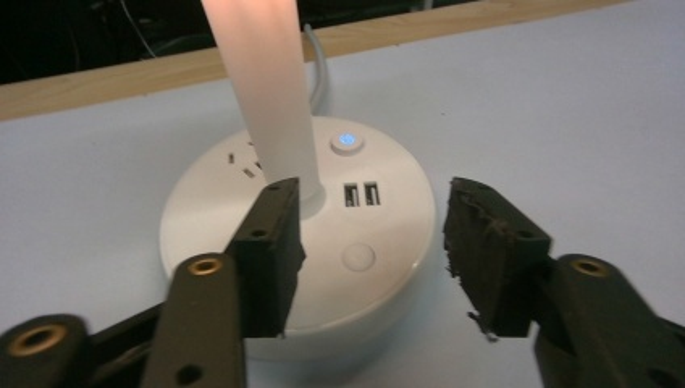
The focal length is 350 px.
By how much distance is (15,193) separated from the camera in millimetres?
200

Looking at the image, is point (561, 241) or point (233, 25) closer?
point (233, 25)

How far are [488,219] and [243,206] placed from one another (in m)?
0.101

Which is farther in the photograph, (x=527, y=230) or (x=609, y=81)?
(x=609, y=81)

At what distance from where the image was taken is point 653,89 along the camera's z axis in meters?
0.235

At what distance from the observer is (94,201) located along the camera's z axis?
0.195 metres

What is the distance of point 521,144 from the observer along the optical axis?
0.207m

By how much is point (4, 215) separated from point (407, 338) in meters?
0.220

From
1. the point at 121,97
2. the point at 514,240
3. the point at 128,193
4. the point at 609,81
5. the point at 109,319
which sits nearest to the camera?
the point at 514,240

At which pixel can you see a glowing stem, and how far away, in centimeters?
(262, 89), 9.9 centimeters

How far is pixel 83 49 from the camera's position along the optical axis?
1.156m

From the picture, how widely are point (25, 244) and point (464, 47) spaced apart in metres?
0.314

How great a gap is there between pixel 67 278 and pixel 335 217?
13.2cm

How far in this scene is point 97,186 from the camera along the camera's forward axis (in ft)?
0.663

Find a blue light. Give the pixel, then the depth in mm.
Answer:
(346, 141), 167 mm

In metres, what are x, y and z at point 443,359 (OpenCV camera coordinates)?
(0.038, 0.063, 0.133)

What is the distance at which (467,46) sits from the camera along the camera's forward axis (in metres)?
0.283

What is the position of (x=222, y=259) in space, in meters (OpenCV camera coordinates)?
(-0.025, 0.013, 0.071)

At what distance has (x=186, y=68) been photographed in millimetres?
317
